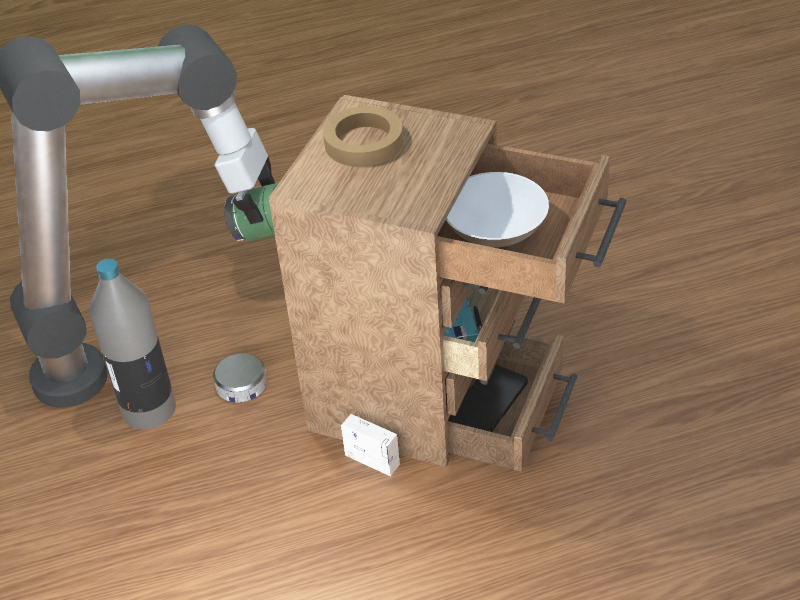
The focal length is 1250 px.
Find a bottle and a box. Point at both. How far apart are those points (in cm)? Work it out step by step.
Bottle: pixel (131, 349), depth ≈ 188.1 cm
Box: pixel (370, 444), depth ≈ 187.6 cm
Difference in the image plane ≈ 38.6 cm
Depth difference = 188.1 - 187.6 = 0.5 cm
Distance = √(difference in the image plane² + depth difference²) = √(38.6² + 0.5²) = 38.6 cm
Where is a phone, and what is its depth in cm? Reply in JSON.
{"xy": [490, 399], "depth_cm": 197.4}
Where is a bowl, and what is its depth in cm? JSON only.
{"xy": [498, 209], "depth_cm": 175.0}
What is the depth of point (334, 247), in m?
1.68
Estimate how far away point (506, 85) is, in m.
2.65
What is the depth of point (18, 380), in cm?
209.8
